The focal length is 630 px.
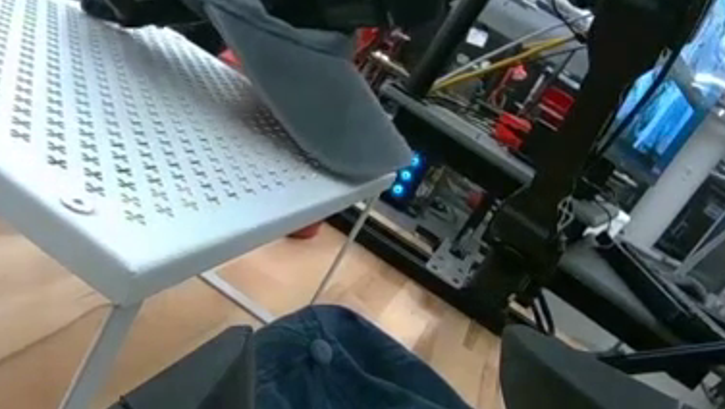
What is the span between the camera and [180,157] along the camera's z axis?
0.815 ft

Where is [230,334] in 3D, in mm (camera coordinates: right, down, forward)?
(-21, 21, 98)

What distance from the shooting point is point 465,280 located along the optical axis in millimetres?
812

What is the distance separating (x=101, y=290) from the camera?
16.4 centimetres

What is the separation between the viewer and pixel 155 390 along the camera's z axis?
0.249ft

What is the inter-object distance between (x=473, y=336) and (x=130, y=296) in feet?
1.964

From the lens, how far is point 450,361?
0.627 m

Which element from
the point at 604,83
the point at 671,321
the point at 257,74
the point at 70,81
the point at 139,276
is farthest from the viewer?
the point at 671,321

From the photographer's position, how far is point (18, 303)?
1.192 feet

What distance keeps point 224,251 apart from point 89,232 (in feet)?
0.172

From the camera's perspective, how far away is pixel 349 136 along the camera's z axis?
34.7cm

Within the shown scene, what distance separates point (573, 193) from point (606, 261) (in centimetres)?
55.9

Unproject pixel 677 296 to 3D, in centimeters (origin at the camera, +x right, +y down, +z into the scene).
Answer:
(53.6, 15.8, 108.8)

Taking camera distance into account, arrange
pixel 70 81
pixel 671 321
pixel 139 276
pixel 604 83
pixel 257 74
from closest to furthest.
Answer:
pixel 139 276
pixel 70 81
pixel 257 74
pixel 604 83
pixel 671 321

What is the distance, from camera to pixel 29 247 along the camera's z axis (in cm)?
42.0

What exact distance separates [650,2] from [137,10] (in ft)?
1.435

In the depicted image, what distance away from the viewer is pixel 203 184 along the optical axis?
0.775 ft

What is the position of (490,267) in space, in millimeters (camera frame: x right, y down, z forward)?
(158, 79, 785)

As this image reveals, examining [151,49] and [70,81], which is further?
[151,49]

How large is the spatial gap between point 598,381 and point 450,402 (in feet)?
1.192

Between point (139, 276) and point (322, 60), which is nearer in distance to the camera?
point (139, 276)

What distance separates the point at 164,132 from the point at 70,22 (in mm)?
131
